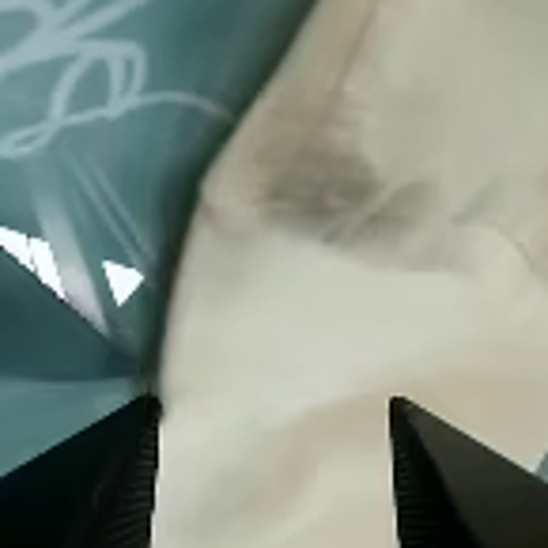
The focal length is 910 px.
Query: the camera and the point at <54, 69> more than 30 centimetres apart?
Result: no
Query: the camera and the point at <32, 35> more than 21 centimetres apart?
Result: no
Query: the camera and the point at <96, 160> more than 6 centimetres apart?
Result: yes
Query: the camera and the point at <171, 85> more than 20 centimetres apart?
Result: no
